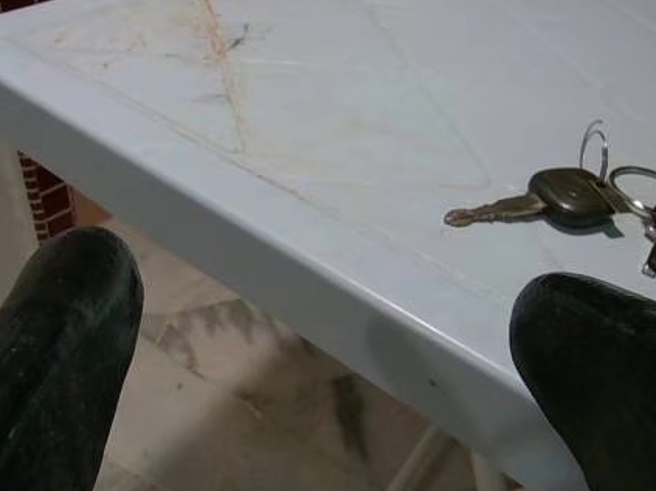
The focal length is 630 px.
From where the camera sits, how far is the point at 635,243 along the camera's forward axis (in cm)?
26.0

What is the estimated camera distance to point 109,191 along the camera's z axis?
10.98 inches

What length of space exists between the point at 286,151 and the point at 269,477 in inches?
27.58

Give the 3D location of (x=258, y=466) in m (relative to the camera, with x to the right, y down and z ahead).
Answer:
(-0.100, 0.313, 0.879)

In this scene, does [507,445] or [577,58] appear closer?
[507,445]

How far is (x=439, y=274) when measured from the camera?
0.753 feet

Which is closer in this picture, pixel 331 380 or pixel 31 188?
pixel 31 188

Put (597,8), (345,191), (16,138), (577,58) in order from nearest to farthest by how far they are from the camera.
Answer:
(345,191) → (16,138) → (577,58) → (597,8)

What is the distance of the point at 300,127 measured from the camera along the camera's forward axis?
0.295 meters

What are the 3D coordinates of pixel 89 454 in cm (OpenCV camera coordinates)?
(-2.9, 2.5, 7.4)

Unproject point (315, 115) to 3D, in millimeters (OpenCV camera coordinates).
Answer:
(-7, -63, 306)

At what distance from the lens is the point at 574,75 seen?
0.387 metres

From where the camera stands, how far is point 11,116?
300 millimetres

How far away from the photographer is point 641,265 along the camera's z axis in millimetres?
250

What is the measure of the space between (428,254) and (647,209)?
11.1 cm

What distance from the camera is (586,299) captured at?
3.50 inches

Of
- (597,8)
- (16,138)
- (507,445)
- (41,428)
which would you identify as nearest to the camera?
(41,428)

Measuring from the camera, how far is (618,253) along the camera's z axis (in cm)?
25.4

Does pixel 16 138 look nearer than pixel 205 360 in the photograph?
Yes

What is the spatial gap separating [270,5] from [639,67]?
241 millimetres

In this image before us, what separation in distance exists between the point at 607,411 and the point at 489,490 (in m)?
0.476

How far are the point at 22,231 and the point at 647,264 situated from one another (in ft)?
2.777

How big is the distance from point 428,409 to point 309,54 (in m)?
0.218
